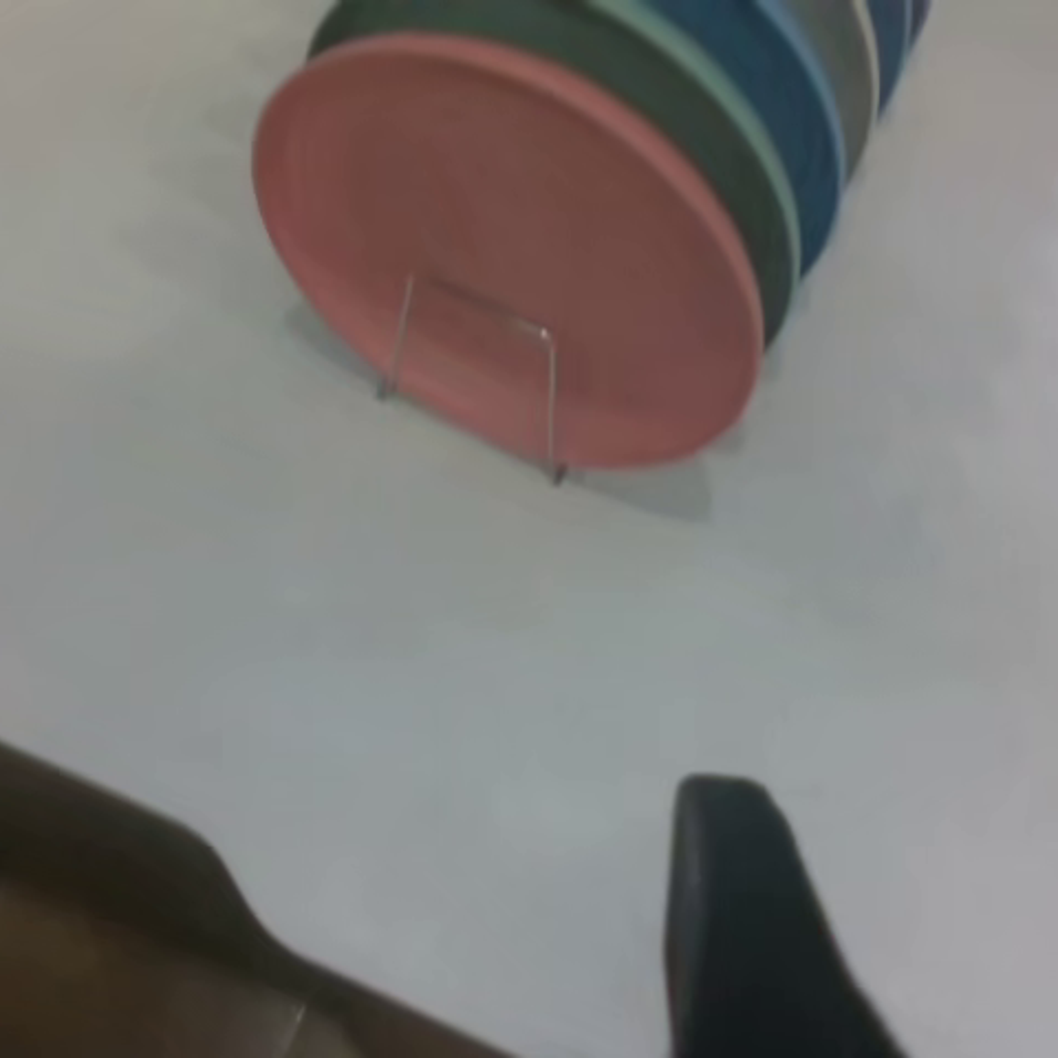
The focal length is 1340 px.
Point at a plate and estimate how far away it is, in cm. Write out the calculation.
Location: (499, 199)
Opposite edges: (269, 104), (752, 386)
Apparent size = sqrt((752 - 269)^2 + (386 - 104)^2) = 559 px
Physical size: about 19.4 cm
Depth = focal length * physical size / apparent size = 1340 * 19.4 / 559 = 46.5 cm
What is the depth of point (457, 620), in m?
0.54
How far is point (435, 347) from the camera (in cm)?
55.7
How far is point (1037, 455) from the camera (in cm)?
56.3
